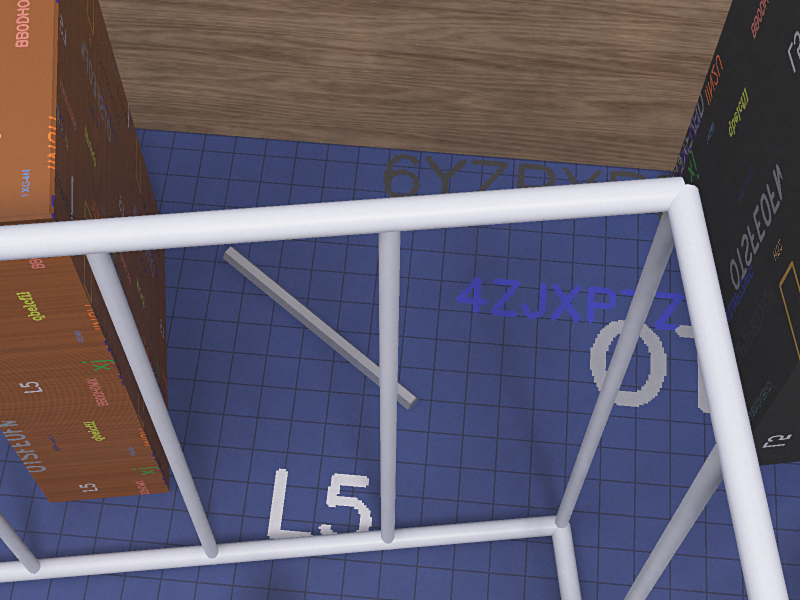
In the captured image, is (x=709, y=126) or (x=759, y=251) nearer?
(x=759, y=251)

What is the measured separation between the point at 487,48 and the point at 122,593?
0.94m

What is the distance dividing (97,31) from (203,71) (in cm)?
92.2

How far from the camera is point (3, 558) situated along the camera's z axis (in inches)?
16.41

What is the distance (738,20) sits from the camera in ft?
1.25

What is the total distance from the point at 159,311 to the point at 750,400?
7.23 inches

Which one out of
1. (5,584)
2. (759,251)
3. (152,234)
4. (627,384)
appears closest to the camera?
(152,234)

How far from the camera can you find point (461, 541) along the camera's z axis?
1.363 feet

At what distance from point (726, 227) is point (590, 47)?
2.943 feet

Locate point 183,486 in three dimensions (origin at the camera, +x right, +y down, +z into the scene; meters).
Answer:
(-0.056, 0.048, 0.353)

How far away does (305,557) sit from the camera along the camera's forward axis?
41.8cm

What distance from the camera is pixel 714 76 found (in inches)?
16.00

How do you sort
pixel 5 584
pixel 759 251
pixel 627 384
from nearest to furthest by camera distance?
1. pixel 759 251
2. pixel 5 584
3. pixel 627 384

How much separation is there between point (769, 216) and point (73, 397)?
19.0cm

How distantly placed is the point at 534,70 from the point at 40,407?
96.1cm

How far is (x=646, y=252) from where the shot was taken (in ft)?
1.53

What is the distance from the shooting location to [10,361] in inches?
13.13

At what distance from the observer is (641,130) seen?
1.24 meters

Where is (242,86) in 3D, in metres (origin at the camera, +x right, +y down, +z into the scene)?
(-0.143, -0.194, 1.254)

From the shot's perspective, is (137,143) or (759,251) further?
(137,143)

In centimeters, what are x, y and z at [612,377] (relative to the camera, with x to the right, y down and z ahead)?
(4.9, 1.8, 31.6)

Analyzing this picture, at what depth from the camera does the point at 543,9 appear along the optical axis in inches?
51.06

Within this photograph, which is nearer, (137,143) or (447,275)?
(137,143)
